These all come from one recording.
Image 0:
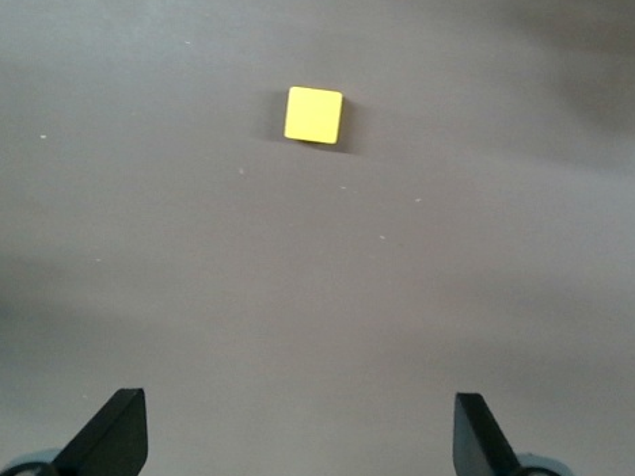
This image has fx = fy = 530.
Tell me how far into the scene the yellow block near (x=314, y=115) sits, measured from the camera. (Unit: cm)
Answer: 50.7 cm
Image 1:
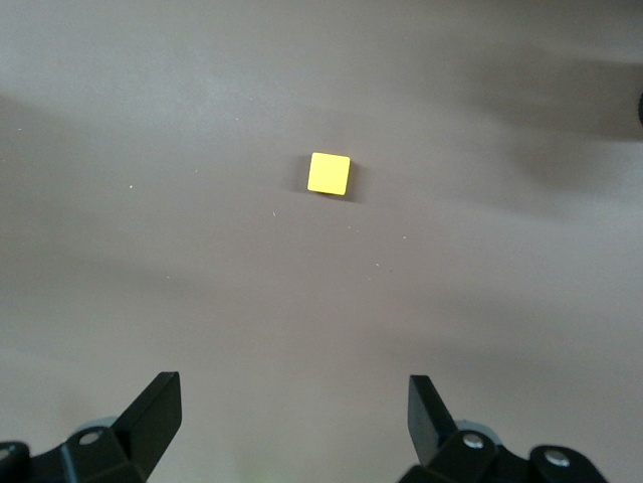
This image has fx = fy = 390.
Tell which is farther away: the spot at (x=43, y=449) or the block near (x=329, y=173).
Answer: the spot at (x=43, y=449)
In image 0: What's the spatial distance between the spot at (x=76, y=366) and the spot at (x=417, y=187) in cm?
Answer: 44.5 cm
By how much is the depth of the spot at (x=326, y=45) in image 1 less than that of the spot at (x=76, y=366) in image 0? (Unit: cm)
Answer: 11.0 cm
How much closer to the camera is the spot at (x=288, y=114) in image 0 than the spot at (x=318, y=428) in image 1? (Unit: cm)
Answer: 10.9 cm
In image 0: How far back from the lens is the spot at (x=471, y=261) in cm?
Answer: 56.2 cm
